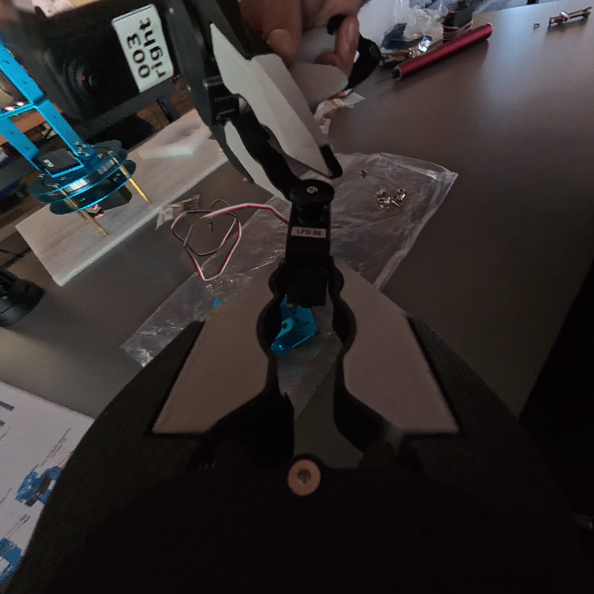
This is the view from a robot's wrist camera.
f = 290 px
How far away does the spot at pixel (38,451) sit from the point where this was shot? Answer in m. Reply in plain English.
Seen from the camera, the spot at pixel (38,451) lies at a depth of 0.224 meters.
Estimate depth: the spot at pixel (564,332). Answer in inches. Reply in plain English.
The range from the camera to the spot at pixel (564,332) is 6.3 inches.
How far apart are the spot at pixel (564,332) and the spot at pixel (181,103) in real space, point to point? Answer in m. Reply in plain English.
A straight line from the spot at pixel (564,332) to the spot at pixel (181,103) would be 4.056 meters long.
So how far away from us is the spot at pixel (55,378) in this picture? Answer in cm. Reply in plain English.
Along the camera's viewing axis, the spot at pixel (55,378) is 26.6 centimeters out.
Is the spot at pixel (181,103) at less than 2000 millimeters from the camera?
nope
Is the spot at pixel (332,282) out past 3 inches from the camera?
yep
